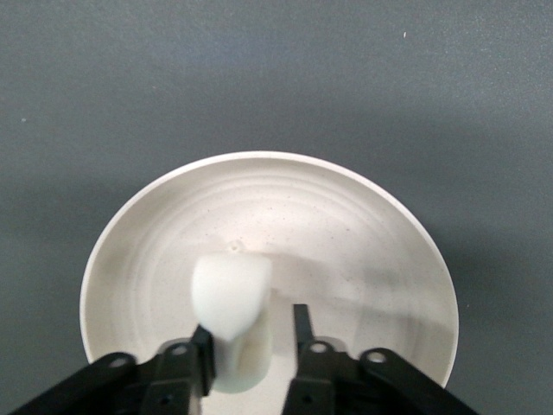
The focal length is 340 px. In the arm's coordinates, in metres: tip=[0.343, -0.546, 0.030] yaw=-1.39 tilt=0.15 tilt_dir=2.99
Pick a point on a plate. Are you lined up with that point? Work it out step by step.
Plate: at (352, 255)
Spot straight below the gripper: (258, 337)
Error right in the image ≈ 0.049 m
Error up in the image ≈ 0.032 m
Image right, in the arm's axes = (cos(yaw), sin(yaw)) = (cos(-1.39), sin(-1.39)) = (0.180, -0.984)
Image up, in the arm's axes = (-sin(yaw), cos(yaw)) = (0.984, 0.180)
Move = error right × image right + error up × image up = 0.049 × (0.180, -0.984) + 0.032 × (0.984, 0.180) = (0.040, -0.042) m
Target = tip + move = (0.343, -0.546) + (0.040, -0.042) = (0.383, -0.588) m
Distance to move = √(0.040² + (-0.042)²) = 0.058 m
Lined up (within 0.02 m)? 0.058 ≥ 0.02, so no
